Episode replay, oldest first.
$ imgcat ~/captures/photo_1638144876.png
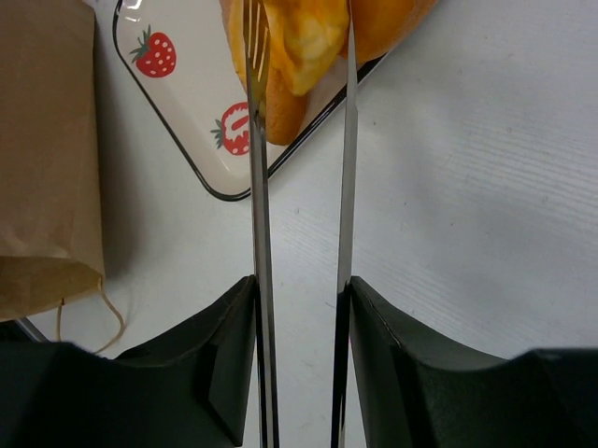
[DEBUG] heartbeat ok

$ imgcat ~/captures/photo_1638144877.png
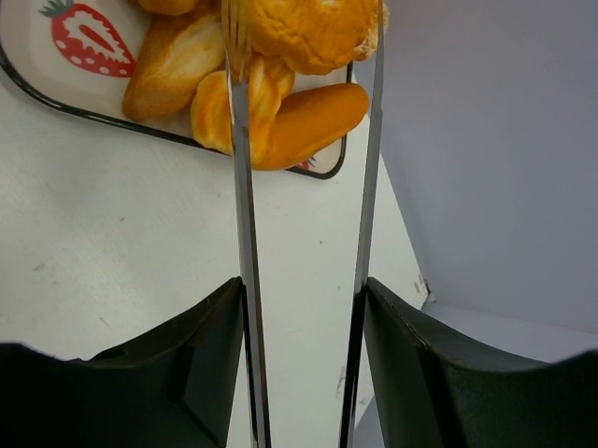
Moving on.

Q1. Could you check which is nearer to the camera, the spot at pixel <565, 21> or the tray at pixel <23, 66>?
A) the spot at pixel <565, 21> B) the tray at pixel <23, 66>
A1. B)

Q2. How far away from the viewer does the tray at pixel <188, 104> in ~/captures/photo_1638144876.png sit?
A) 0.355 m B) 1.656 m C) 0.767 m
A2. A)

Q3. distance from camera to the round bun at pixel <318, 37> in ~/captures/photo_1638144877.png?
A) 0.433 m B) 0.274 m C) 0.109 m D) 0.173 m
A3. B)

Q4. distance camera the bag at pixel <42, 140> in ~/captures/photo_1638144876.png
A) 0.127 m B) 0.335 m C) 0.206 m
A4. B)

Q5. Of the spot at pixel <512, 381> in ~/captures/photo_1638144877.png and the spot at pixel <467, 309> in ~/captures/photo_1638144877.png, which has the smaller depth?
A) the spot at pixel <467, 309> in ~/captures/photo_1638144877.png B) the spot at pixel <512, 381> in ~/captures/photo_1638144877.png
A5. B)

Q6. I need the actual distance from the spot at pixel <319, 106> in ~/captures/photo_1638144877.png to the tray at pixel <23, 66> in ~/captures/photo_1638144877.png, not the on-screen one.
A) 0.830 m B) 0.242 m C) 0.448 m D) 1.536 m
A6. B)

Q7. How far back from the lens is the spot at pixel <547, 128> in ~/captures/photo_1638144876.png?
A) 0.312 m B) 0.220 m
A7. B)

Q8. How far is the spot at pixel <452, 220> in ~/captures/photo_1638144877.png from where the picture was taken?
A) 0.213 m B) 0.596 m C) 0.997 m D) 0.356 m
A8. B)

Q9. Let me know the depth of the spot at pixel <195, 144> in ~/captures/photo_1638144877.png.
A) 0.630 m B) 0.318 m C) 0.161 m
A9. B)

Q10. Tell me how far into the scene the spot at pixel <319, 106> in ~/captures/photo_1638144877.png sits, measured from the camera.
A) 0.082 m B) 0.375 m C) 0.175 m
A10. B)

